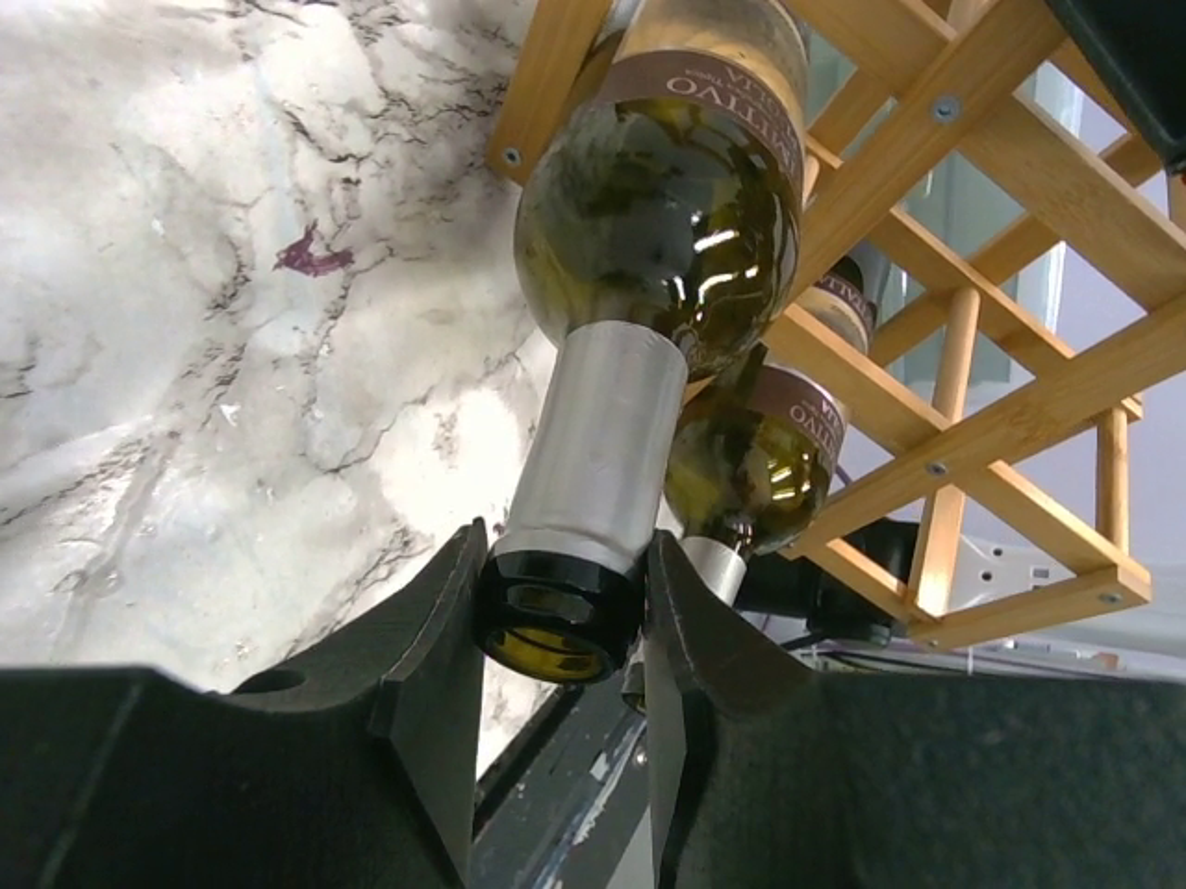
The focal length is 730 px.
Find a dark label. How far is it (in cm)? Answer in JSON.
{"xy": [693, 75], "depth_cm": 17.3}
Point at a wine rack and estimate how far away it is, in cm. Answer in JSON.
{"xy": [953, 63], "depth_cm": 18.8}
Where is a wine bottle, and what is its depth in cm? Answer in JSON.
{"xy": [656, 223], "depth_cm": 15.6}
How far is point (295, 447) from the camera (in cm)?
20.3
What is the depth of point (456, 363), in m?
0.264
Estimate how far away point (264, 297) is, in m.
0.191
